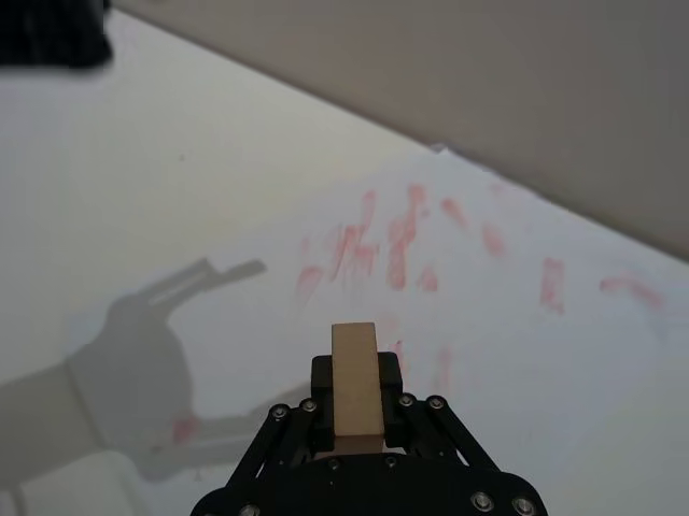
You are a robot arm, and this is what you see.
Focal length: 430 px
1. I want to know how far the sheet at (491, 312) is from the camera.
9.5 inches
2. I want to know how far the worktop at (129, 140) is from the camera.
13.0 inches
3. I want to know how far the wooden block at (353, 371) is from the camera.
6.1 inches
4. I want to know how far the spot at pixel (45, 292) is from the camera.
9.0 inches
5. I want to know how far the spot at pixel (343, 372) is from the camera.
6.1 inches
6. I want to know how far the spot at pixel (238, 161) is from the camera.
12.6 inches
